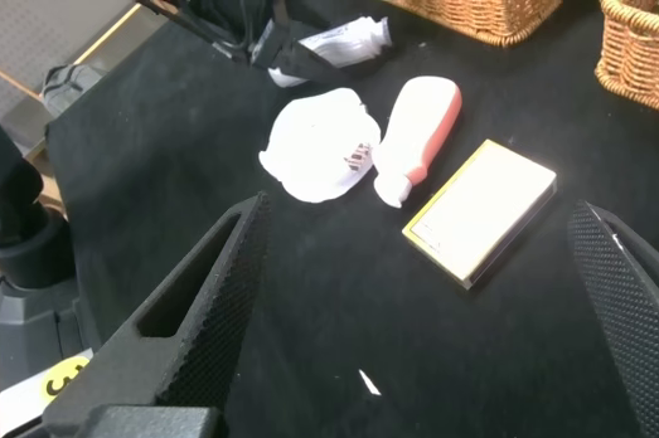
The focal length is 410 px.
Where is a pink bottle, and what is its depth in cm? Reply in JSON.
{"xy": [426, 107], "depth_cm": 32.8}
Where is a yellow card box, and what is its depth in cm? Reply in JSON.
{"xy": [471, 219], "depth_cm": 28.0}
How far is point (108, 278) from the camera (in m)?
0.429
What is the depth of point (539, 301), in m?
0.254
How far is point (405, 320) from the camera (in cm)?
28.4
